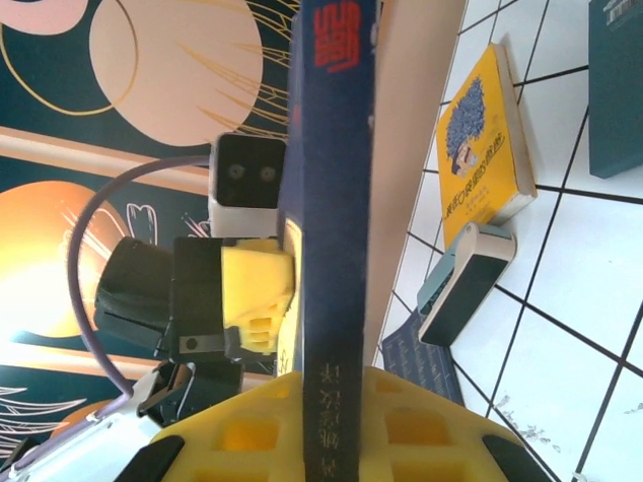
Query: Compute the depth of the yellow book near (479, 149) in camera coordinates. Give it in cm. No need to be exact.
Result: Depth: 44 centimeters.
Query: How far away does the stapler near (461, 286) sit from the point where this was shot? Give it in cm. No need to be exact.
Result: About 39 centimeters.
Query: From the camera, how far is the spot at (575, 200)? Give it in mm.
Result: 311 millimeters from the camera.
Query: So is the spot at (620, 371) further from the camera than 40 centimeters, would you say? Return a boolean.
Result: False
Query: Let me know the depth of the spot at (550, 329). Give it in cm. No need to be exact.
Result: Close to 31 centimeters.
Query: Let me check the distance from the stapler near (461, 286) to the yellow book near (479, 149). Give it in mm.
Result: Just about 156 millimeters.
